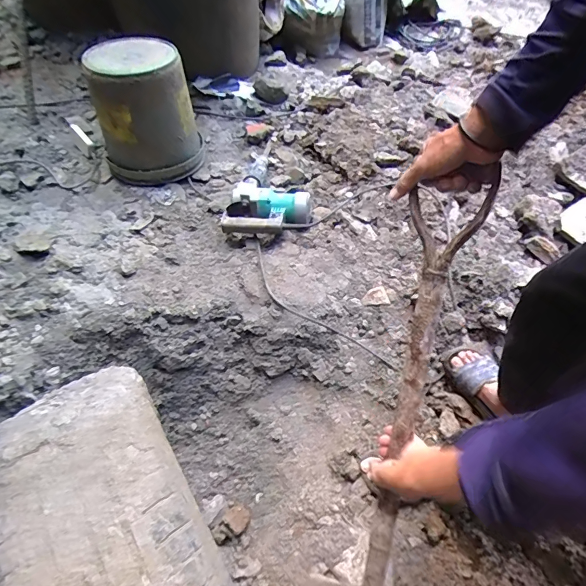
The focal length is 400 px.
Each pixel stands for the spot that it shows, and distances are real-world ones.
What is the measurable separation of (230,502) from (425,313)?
0.730 metres

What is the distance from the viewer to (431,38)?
1981 mm

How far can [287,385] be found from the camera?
1.046 m

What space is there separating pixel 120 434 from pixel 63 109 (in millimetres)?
1396

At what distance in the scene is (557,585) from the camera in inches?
27.23

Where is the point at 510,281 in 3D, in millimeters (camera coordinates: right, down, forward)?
(574, -31, 1068)

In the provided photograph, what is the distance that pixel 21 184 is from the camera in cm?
127.2

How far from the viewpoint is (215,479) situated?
1020mm

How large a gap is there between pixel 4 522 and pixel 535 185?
1612 mm

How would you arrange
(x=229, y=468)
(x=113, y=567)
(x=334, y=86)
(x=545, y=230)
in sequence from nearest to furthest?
(x=113, y=567) → (x=229, y=468) → (x=545, y=230) → (x=334, y=86)

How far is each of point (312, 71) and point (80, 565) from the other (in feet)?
5.945

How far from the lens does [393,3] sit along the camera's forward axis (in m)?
1.875

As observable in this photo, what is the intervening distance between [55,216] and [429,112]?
1.338m

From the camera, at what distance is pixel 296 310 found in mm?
1000

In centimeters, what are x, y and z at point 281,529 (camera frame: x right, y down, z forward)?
(-2.5, 53.5, 91.6)

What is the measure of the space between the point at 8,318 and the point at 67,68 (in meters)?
1.000

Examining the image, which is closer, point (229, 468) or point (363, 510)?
point (363, 510)

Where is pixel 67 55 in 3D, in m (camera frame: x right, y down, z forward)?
(-0.767, -0.807, 1.374)

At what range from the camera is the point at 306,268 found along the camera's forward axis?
1048 millimetres

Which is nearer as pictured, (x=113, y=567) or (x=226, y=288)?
(x=113, y=567)

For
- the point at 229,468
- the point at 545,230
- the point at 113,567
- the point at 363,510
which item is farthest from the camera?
the point at 545,230

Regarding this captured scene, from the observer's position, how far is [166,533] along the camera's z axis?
1.439 feet

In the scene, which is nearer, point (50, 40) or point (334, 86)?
point (50, 40)
